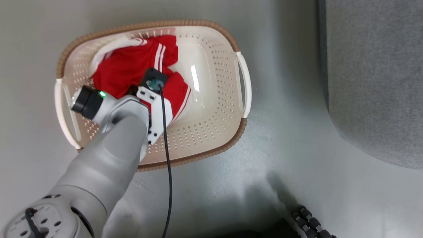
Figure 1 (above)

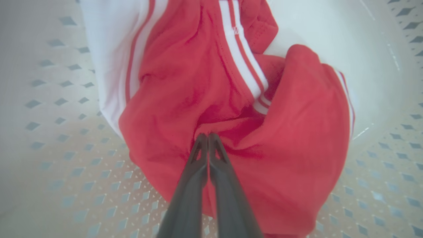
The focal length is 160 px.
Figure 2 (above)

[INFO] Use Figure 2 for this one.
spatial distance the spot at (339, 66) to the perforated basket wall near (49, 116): 11 in.
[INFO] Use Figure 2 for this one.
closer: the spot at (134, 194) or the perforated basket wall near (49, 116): The perforated basket wall near (49, 116).
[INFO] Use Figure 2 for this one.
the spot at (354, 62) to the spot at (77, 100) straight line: 11 in.
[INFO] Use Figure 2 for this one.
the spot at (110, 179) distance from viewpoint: 6 in.
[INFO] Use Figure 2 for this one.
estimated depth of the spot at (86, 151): 6 in.
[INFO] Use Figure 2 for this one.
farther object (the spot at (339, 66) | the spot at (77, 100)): The spot at (339, 66).
